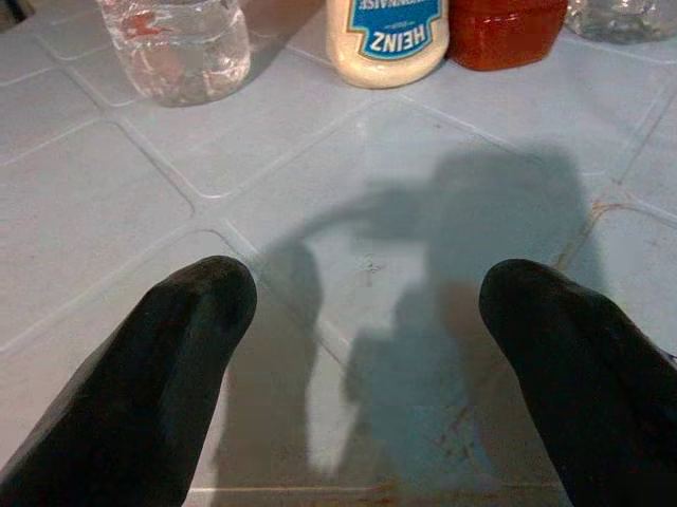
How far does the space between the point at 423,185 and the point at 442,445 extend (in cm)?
9.1

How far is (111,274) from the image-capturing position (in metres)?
0.137

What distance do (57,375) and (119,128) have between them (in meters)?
0.132

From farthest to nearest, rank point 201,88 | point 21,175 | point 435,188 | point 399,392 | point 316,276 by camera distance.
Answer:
point 201,88 → point 21,175 → point 435,188 → point 316,276 → point 399,392

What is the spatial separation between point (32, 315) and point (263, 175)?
0.089 m

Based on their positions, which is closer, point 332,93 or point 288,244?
point 288,244

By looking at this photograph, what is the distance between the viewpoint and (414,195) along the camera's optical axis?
152mm

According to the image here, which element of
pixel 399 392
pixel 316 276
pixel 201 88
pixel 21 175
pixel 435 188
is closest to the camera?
pixel 399 392

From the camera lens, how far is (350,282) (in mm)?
128

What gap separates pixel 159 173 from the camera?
17.4cm

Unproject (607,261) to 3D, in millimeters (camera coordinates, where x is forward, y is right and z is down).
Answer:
(125, 78, 2)

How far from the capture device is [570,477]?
0.234ft

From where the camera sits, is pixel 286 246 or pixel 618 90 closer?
pixel 286 246

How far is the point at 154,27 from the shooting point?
0.603ft

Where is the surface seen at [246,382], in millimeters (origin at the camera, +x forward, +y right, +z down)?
(108, -25, 33)

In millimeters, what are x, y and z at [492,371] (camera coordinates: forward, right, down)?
(105, 37, 29)

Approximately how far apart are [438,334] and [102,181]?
0.482 feet

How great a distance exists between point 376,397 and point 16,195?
16.6cm

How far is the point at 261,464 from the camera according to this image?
0.095 metres

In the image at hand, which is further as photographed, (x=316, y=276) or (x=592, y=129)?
(x=592, y=129)

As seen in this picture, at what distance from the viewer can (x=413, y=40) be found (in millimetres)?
193

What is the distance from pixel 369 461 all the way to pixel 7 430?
0.294ft

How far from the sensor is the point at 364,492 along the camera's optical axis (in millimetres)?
90
